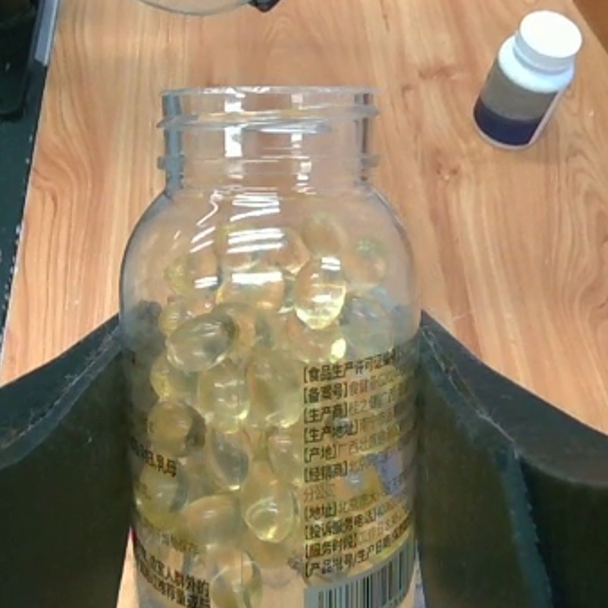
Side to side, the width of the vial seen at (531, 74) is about 5 cm.
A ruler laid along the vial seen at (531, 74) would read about 9 cm.
